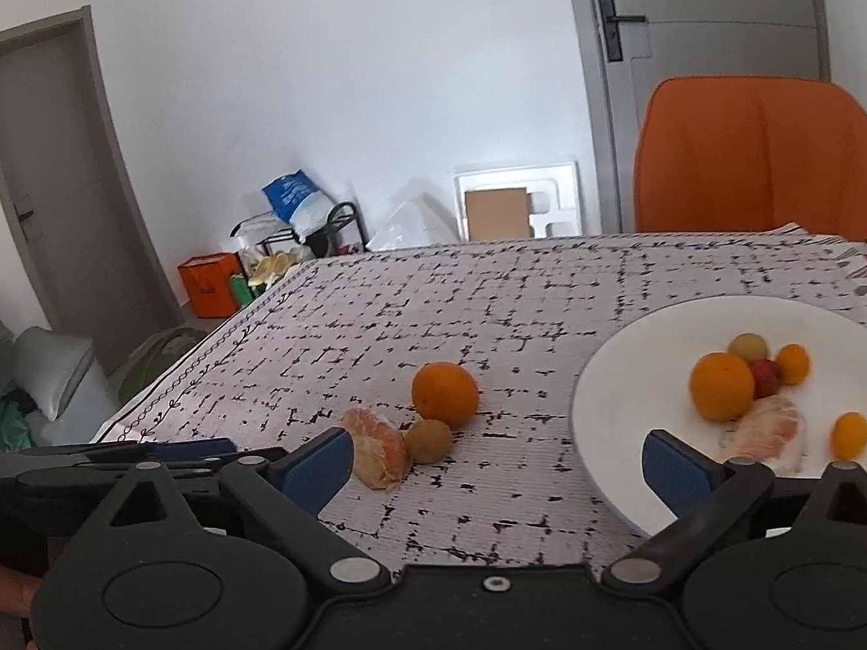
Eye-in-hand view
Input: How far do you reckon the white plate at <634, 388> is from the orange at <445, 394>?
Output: 11.2 centimeters
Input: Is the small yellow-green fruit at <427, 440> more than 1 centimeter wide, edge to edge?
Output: Yes
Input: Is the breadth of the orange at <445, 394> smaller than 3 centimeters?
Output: No
